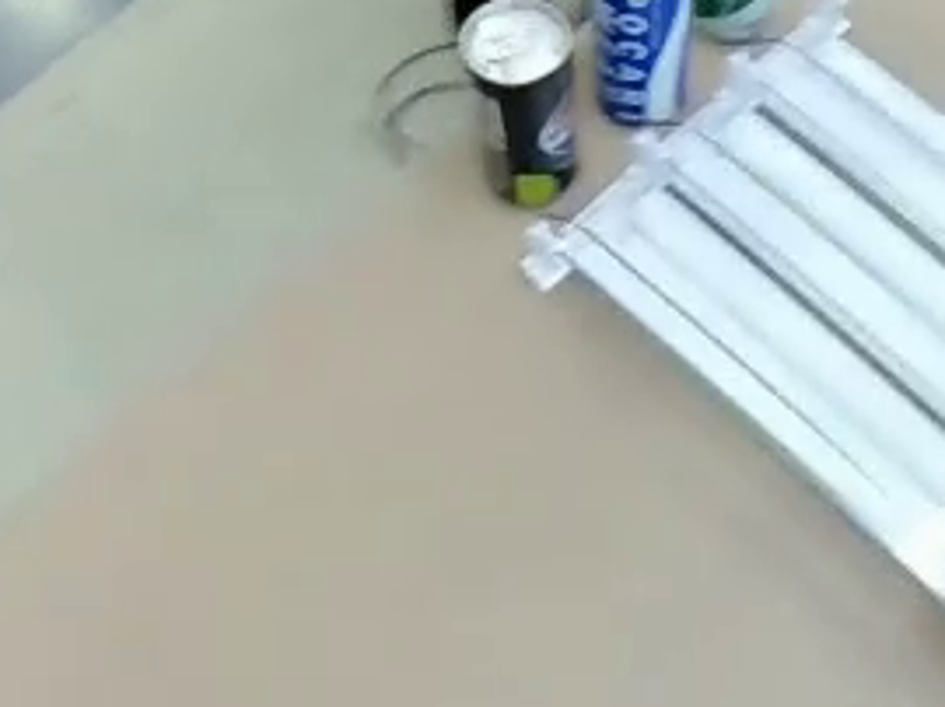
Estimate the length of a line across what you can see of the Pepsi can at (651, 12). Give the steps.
Actual size ≈ 4.7 cm
Edges: (596, 12), (691, 12)
Size in the image = 691 − 596 = 95 px
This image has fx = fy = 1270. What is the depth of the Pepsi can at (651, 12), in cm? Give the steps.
Depth = focal length × actual size ÷ size in the image = 1270 × 4.7 ÷ 95 = 62.8 cm
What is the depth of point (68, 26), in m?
1.793
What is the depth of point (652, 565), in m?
0.611
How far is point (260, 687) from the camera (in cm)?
59.7
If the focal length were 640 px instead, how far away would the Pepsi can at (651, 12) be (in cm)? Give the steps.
Depth = focal length × actual size ÷ size in the image = 640 × 4.7 ÷ 95 = 31.7 cm
